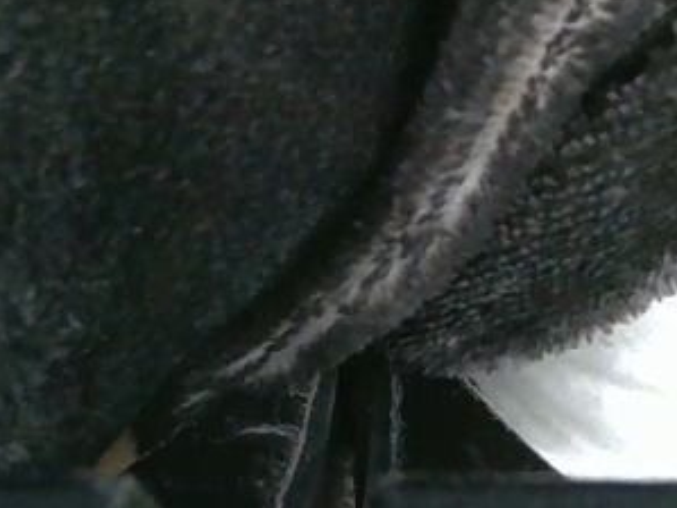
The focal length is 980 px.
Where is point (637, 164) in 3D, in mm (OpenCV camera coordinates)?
(30, -9, 97)

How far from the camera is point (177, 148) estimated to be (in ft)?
0.277

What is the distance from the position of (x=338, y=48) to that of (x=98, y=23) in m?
0.021

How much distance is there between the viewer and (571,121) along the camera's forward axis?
0.091 metres

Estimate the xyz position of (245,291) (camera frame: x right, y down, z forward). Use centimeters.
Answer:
(-0.9, 0.4, 9.8)

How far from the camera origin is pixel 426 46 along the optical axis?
89 mm

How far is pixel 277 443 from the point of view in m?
0.087

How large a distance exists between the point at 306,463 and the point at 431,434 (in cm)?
1.1

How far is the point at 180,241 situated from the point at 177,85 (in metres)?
0.016

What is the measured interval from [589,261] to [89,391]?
0.052 meters

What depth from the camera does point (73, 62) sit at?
0.248 feet

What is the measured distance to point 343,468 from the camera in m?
0.081

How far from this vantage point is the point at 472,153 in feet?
0.298

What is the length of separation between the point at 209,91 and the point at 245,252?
0.062ft

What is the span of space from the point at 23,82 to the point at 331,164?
0.097ft

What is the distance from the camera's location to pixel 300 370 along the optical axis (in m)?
0.102

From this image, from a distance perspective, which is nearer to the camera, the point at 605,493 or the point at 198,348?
the point at 605,493

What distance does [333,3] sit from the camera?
82 millimetres

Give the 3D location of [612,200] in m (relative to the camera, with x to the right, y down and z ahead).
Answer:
(0.028, -0.006, 0.099)
